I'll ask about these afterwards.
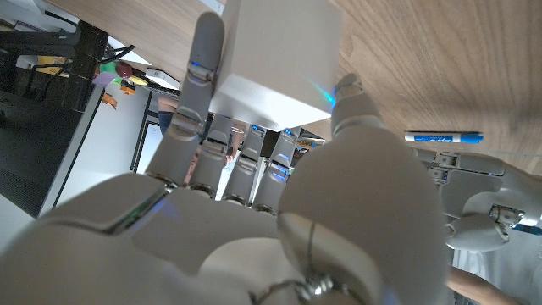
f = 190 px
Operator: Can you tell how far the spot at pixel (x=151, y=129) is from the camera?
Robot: 166.5 centimetres.
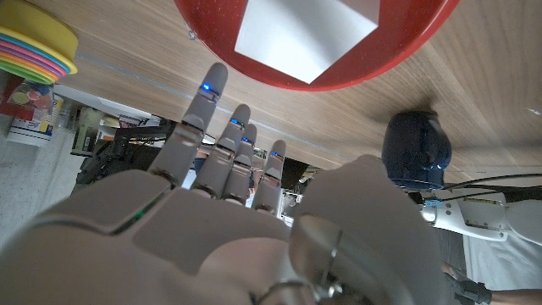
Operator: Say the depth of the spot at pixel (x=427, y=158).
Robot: 25.5 centimetres.
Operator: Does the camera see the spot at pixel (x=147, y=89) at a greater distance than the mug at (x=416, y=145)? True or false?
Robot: True.
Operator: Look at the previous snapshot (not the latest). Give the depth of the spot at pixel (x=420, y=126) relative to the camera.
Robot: 38.8 centimetres.
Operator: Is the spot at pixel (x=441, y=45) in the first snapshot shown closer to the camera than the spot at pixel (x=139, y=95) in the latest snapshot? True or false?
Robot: True.
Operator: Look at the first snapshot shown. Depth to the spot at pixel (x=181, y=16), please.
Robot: 24.9 centimetres.
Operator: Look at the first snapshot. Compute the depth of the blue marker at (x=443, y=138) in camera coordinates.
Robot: 37.7 centimetres.
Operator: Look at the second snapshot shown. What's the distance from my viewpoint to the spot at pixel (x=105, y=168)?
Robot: 77.8 centimetres.
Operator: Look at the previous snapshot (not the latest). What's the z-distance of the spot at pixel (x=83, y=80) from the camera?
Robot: 38.0 centimetres.
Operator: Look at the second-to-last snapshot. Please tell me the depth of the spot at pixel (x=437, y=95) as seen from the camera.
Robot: 26.7 centimetres.
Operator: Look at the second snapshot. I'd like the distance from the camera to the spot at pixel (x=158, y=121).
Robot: 86.1 centimetres.
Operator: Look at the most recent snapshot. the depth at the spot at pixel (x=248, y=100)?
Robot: 36.9 centimetres.
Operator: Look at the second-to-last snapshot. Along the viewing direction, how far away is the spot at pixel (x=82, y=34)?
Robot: 36.8 centimetres.
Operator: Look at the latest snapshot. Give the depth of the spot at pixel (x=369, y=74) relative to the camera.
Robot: 15.6 centimetres.
